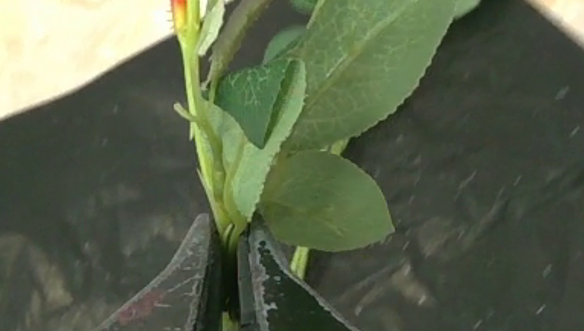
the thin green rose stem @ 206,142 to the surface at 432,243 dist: 30.0 centimetres
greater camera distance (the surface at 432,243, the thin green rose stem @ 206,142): the surface at 432,243
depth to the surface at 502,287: 39.3 centimetres
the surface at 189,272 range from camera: 10.6 centimetres
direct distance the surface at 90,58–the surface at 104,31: 2.8 centimetres
